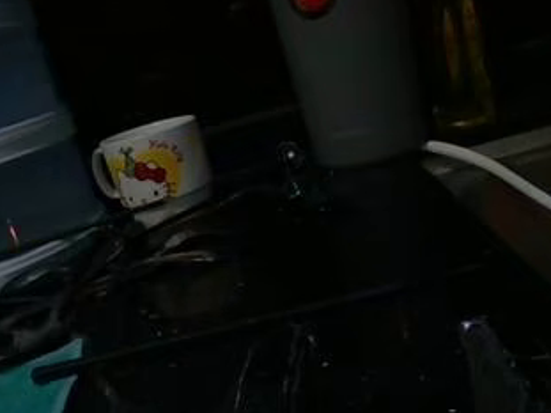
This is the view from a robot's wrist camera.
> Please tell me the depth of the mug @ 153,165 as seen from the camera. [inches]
24.6
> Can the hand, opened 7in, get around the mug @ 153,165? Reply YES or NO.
YES
